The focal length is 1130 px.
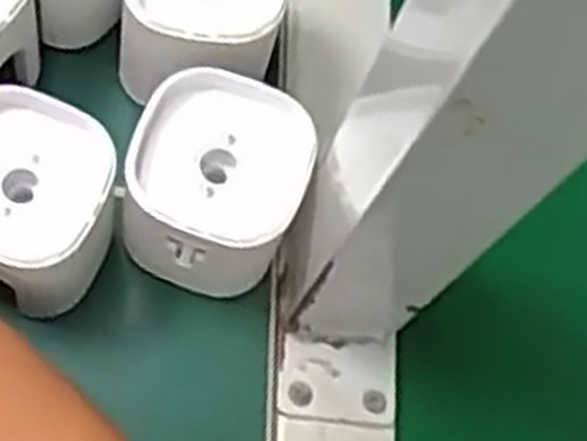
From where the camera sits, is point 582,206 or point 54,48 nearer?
point 54,48

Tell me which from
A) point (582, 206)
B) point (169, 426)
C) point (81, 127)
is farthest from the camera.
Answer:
point (582, 206)

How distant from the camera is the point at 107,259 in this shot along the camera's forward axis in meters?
0.396

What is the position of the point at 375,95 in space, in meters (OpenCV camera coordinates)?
(0.025, -0.040, 0.365)

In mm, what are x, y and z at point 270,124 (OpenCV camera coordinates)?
(-7, -30, 361)

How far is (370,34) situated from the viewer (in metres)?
0.438

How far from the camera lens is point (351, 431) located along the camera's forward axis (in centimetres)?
39.2

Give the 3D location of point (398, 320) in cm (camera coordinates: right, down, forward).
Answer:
(3.5, 3.4, 40.2)

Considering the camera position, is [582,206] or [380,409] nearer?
[380,409]

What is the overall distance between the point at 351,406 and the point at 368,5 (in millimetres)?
153

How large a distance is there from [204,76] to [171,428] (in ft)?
0.394

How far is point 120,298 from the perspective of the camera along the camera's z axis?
39.5 centimetres

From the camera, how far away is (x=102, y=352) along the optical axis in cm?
38.9

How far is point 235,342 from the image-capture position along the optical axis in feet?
1.296

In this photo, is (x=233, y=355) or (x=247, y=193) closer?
(x=247, y=193)

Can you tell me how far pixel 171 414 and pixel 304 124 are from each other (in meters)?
0.110

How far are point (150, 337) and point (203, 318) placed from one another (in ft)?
0.064

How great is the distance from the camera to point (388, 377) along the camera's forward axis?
39.7 cm

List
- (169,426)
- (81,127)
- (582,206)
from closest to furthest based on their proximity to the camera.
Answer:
(81,127), (169,426), (582,206)

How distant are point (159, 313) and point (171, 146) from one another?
2.77 inches

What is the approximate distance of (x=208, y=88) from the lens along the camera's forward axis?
359 millimetres

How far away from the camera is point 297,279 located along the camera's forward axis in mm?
400

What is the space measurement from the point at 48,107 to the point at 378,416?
0.152m
